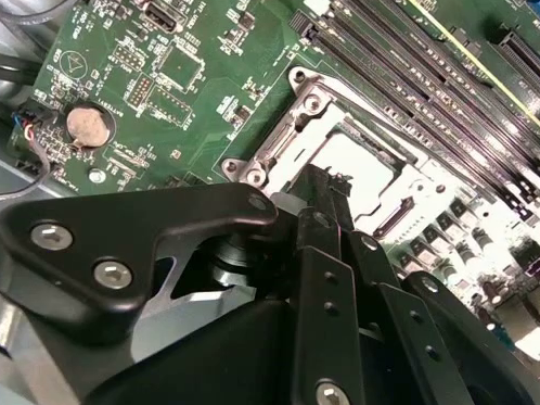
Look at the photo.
lens-to-spot at (157, 231) distance = 8.8 centimetres
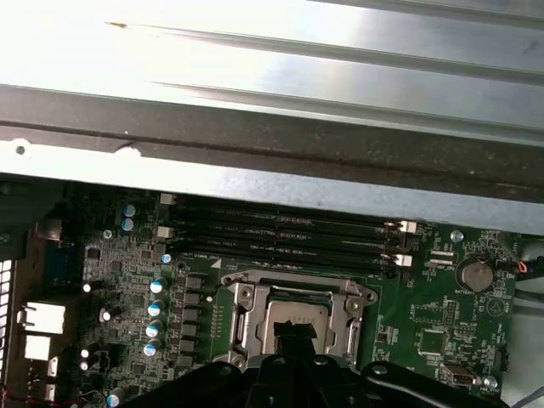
lens-to-spot at (151, 324) distance = 21.6 centimetres
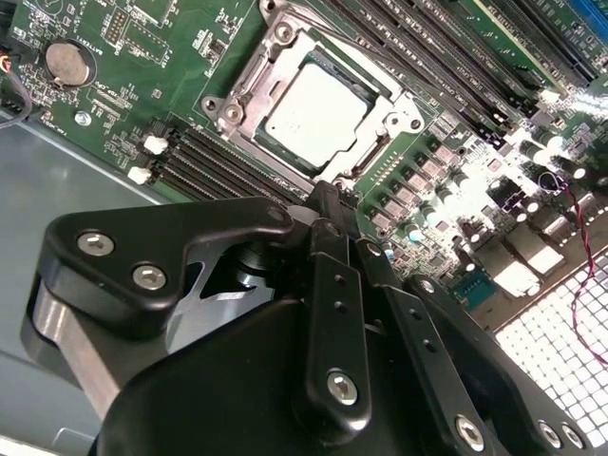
lens-to-spot at (275, 261) distance = 11.3 centimetres
